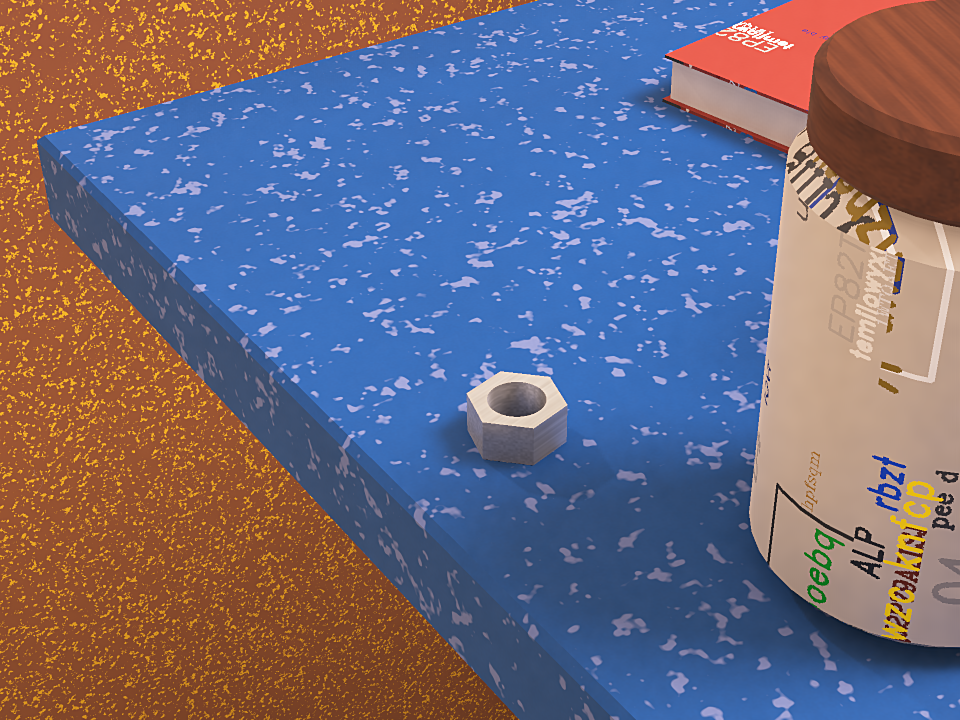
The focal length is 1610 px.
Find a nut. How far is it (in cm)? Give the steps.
Position in the image: (516, 418)
Opposite edges: (467, 418), (566, 418)
Apparent span = 566 - 467 = 99 px
Actual span ≈ 2.1 cm
Depth = focal length × actual span / apparent span = 1610 × 2.1 / 99 = 34.2 cm
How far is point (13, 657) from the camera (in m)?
0.949
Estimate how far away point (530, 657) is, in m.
0.309
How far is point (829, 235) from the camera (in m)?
0.262
